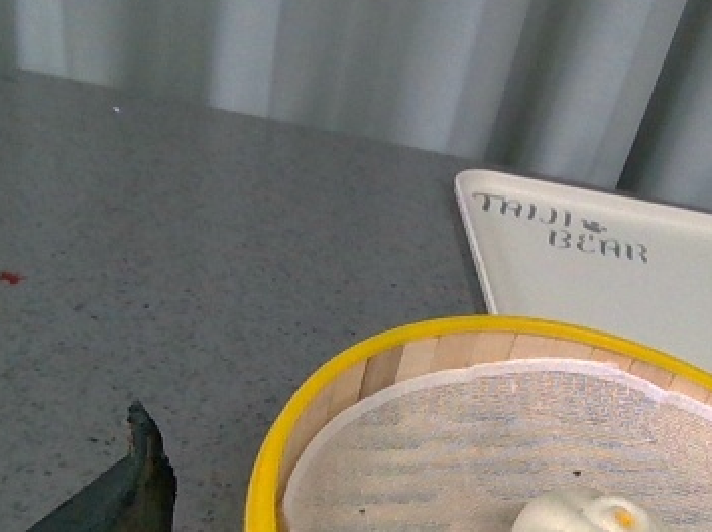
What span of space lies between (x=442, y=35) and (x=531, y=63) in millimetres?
84

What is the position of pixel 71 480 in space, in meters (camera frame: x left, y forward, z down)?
(0.102, 0.297, 0.078)

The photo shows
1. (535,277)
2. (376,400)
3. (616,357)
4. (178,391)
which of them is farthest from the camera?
(535,277)

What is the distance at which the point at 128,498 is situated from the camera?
0.278 feet

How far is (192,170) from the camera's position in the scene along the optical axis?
1.888 feet

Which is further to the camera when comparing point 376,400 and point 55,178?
point 55,178

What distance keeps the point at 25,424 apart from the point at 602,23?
51.4cm

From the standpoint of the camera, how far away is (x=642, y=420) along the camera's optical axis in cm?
32.8

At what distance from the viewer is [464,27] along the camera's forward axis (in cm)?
63.2

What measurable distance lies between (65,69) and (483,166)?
13.60 inches

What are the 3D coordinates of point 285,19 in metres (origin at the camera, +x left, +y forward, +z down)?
(0.054, 0.643, -0.192)

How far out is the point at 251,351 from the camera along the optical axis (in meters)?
0.389

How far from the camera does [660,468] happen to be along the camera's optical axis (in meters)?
0.316

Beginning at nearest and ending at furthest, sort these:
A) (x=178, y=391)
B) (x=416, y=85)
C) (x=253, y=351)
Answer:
(x=178, y=391) → (x=253, y=351) → (x=416, y=85)

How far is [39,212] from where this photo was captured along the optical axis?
477 millimetres

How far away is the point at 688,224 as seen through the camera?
26.16 inches

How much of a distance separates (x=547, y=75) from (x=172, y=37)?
1.016ft

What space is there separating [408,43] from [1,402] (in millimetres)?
451

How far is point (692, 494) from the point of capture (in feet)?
0.998

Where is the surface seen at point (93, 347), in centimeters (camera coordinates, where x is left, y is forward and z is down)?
(11.7, 37.1, 3.7)

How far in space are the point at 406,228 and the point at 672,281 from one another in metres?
0.198

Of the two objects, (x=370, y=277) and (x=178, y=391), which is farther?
(x=370, y=277)

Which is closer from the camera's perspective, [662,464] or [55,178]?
[662,464]
